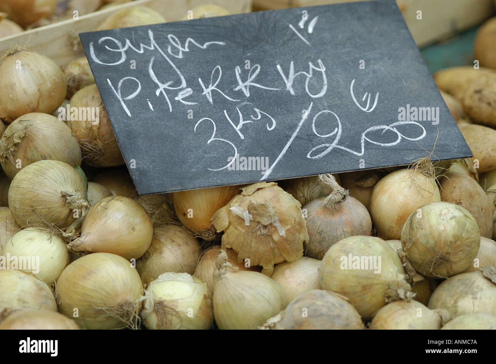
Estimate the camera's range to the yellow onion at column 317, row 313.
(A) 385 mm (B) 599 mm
B
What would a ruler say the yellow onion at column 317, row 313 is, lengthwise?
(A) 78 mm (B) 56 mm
A
